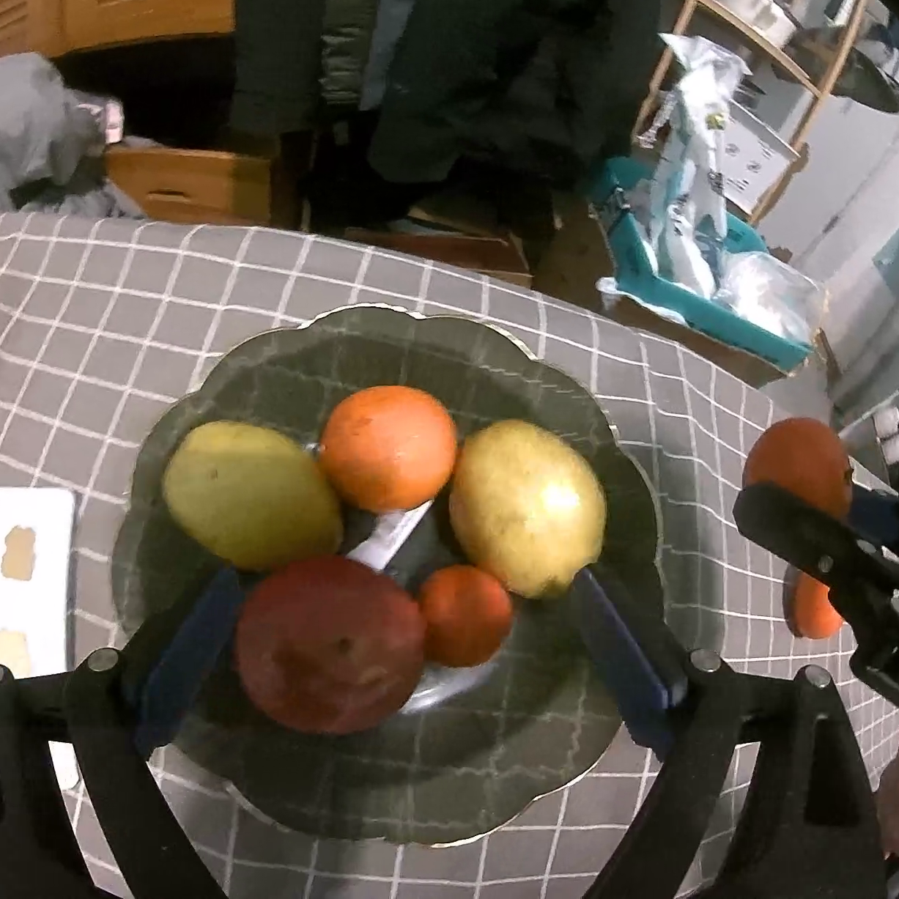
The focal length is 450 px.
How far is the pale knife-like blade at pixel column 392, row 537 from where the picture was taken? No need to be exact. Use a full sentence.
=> The pale knife-like blade at pixel column 392, row 537 sits 22 centimetres from the camera.
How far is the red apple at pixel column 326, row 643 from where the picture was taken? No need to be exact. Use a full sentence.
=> The red apple at pixel column 326, row 643 sits 14 centimetres from the camera.
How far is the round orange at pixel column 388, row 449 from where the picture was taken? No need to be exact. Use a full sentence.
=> The round orange at pixel column 388, row 449 sits 18 centimetres from the camera.
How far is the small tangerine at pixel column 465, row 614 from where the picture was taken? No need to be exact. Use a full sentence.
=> The small tangerine at pixel column 465, row 614 sits 17 centimetres from the camera.
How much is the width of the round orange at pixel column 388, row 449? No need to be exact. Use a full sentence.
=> The breadth of the round orange at pixel column 388, row 449 is about 6 centimetres.
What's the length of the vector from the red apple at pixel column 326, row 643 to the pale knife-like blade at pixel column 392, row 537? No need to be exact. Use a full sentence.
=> The direct distance between the red apple at pixel column 326, row 643 and the pale knife-like blade at pixel column 392, row 537 works out to 9 centimetres.
